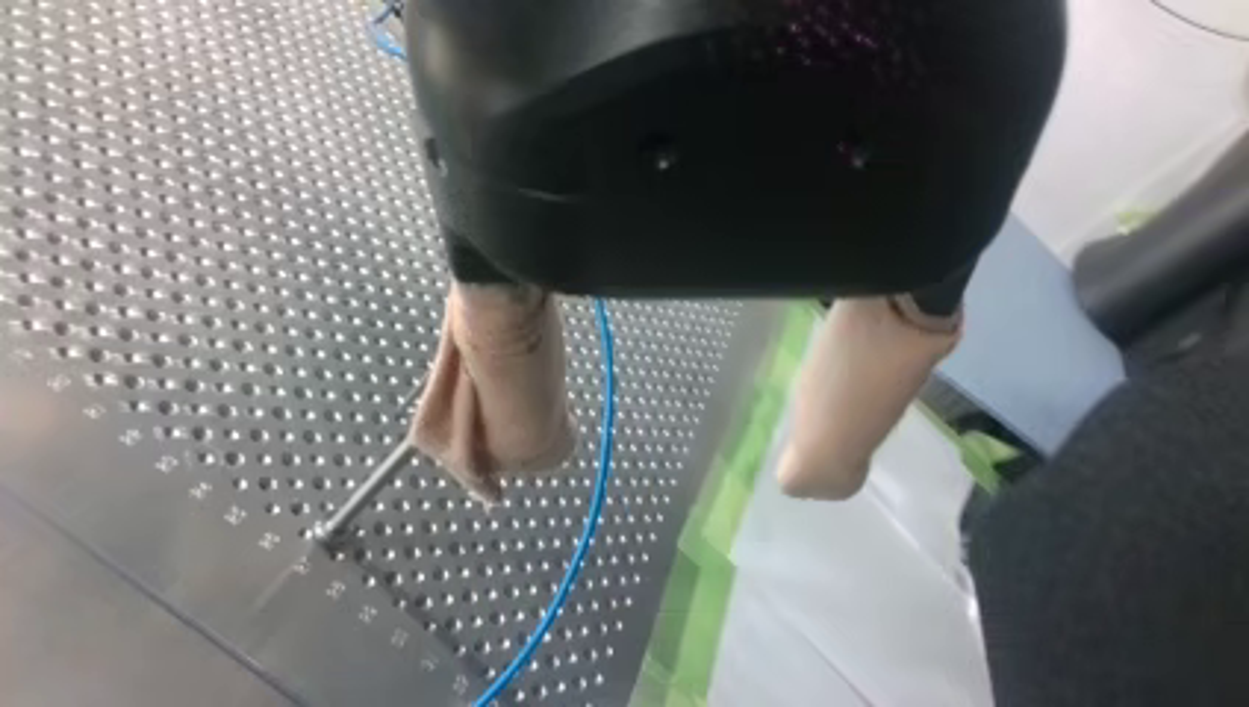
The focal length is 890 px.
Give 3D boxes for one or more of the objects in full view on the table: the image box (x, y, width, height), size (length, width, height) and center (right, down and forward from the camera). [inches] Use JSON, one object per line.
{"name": "metal rod", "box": [315, 439, 100, 106], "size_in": [0.4, 0.2, 3.5], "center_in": [-5.1, 2.7, 17.3]}

